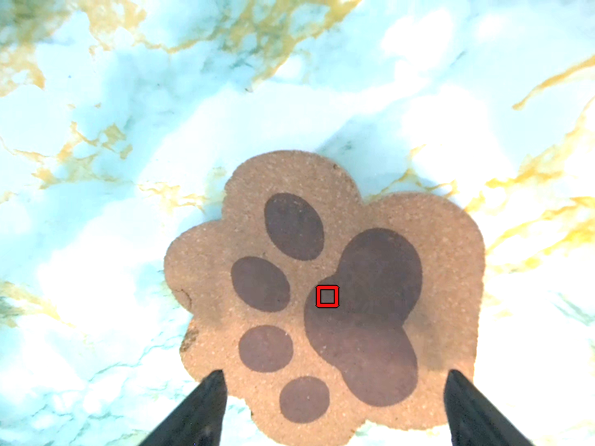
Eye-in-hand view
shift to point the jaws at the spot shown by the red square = 0.1 centimeters left, 1.9 centimeters up
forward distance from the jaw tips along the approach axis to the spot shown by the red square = 2.1 centimeters
